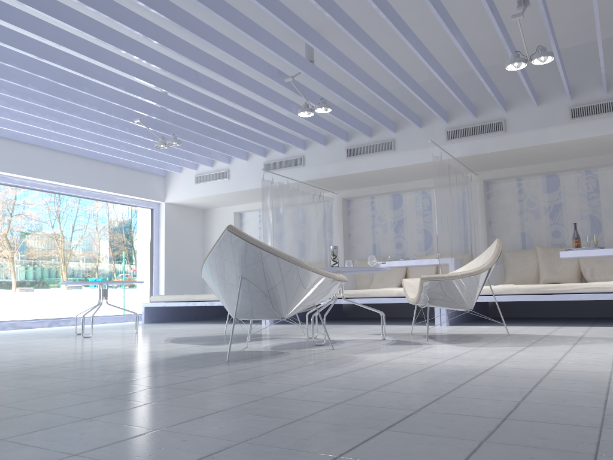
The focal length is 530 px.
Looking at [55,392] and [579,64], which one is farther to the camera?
[579,64]

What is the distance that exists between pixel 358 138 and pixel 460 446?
20.9 feet

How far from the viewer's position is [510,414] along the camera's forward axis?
4.88 feet

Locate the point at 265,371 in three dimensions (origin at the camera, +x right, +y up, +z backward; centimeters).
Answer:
(-19, -66, -247)

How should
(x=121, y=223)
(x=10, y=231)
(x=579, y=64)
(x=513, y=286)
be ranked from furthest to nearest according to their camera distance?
(x=121, y=223)
(x=10, y=231)
(x=579, y=64)
(x=513, y=286)

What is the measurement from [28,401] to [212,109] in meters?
4.61

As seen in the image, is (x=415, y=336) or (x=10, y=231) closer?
(x=415, y=336)

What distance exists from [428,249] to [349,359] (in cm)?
532

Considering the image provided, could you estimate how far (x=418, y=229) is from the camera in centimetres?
800

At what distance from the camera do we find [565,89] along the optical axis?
5.65 meters

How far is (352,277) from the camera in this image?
8.26 m

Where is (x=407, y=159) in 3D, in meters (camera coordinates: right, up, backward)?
(1.31, 0.92, -6.91)

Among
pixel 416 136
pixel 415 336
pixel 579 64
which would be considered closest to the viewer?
pixel 415 336

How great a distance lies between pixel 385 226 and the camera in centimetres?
827

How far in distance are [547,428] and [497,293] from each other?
412cm

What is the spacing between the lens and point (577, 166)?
678 cm

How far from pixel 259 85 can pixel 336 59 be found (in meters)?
1.08

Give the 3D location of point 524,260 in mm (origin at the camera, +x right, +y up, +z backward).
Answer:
(2828, -392, -6880)

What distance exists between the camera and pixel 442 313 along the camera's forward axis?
5.47m

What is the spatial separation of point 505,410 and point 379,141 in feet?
19.2

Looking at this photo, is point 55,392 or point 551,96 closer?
point 55,392

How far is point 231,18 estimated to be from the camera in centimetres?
413

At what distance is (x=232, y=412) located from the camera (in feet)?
5.21
